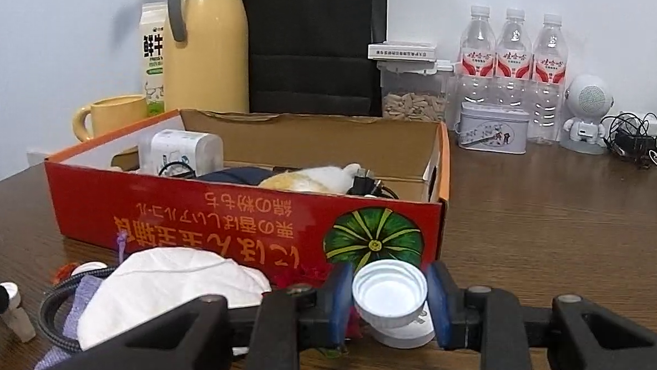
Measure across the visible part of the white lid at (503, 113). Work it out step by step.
Physical span: about 10.5 cm
Edge pixels: (461, 108), (529, 117)
Span in the image = sqrt((529 - 461)^2 + (117 - 108)^2) = 69 px
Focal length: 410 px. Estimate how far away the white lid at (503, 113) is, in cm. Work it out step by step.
Distance from the camera = focal length * physical span / span in the image = 410 * 10.5 / 69 = 62.4 cm
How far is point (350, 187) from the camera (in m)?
0.336
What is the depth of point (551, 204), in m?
0.419
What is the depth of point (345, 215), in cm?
23.2
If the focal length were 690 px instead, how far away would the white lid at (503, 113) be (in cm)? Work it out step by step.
Distance from the camera = focal length * physical span / span in the image = 690 * 10.5 / 69 = 105.0 cm
